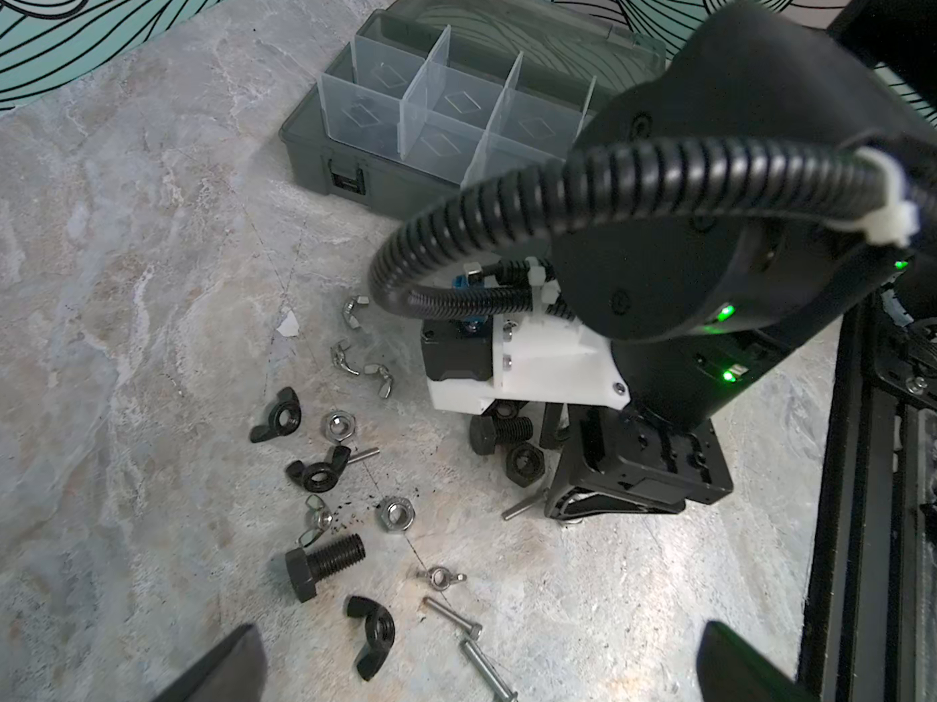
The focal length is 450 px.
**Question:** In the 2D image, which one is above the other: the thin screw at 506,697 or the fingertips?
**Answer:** the fingertips

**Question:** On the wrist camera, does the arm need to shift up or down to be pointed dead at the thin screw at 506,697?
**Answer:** down

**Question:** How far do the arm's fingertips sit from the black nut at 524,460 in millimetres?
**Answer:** 214

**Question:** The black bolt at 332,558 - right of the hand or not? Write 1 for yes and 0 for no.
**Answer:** 0

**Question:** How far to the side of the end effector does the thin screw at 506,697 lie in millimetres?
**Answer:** right 13

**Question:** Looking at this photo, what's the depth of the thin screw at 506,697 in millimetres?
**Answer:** 245

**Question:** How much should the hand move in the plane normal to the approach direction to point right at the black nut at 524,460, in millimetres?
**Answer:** right 28, down 97

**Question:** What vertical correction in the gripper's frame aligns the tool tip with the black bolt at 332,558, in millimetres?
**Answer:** down 109

